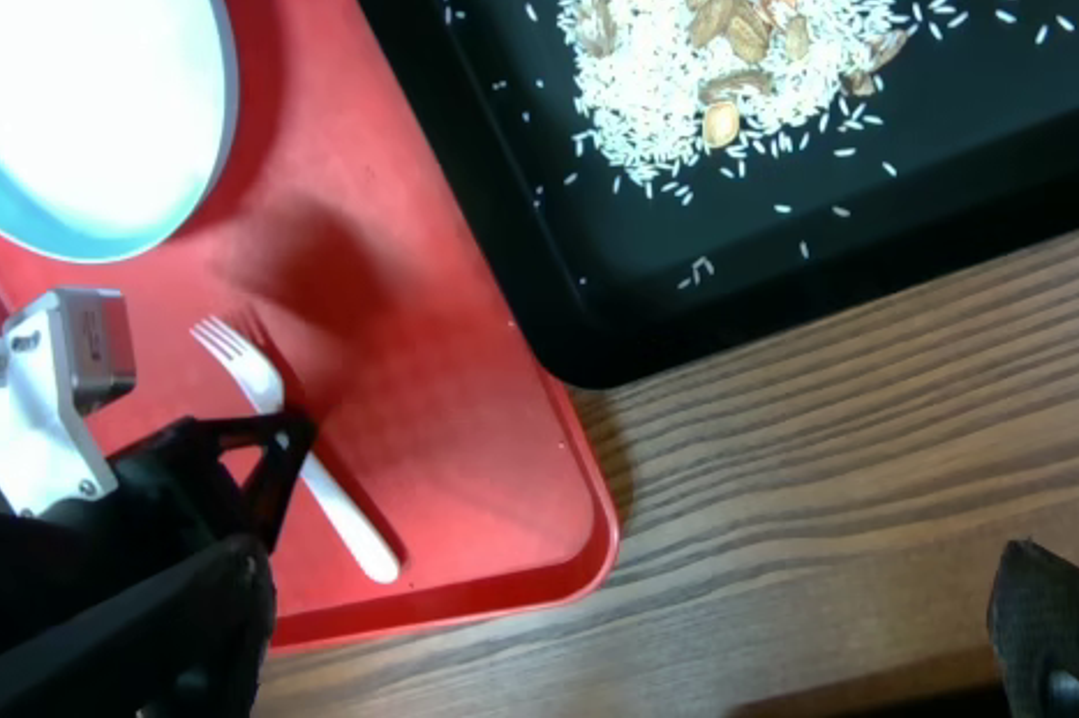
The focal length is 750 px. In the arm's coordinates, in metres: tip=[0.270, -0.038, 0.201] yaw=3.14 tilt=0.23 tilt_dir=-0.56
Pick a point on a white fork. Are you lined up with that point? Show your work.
White fork: at (239, 356)
Where the gripper would land: (737, 230)
Error right in the picture: about -0.233 m
Error up in the picture: about -0.073 m
Picture right, in the arm's axes = (cos(yaw), sin(yaw)) = (cos(3.14), sin(3.14)) = (-1.000, 0.002)
Picture up, in the arm's axes = (-sin(yaw), cos(yaw)) = (-0.002, -1.000)
Move = error right * picture right + error up * picture up = -0.233 * (-1.000, 0.002) + (-0.073) * (-0.002, -1.000) = (0.233, 0.073) m
New position = tip + move = (0.270, -0.038) + (0.233, 0.073) = (0.503, 0.035) m
Distance to move = sqrt(0.233^2 + 0.073^2) = 0.244 m
Lined up (within 0.02 m)? 0.244 >= 0.02, so no
